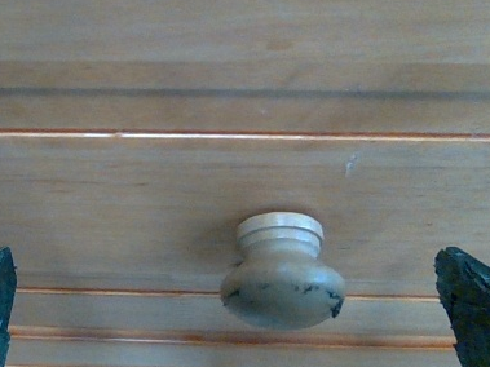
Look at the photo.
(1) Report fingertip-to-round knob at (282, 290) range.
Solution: About 1.5 cm.
